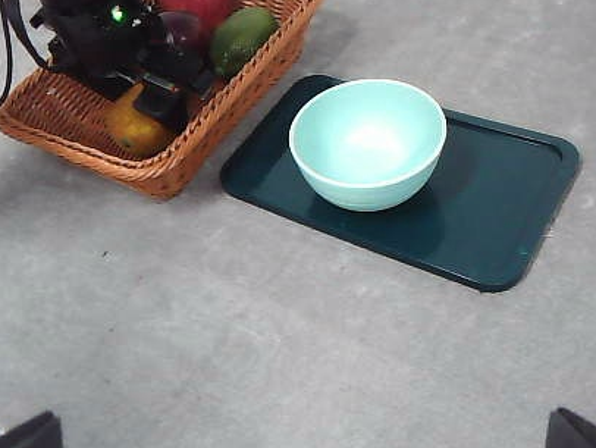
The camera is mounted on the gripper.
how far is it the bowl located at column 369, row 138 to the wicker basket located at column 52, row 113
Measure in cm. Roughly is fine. 30 cm
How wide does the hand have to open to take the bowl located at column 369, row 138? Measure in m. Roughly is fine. 0.12 m
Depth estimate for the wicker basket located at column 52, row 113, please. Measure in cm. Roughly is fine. 62 cm
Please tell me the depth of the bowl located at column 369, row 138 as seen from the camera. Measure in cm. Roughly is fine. 56 cm
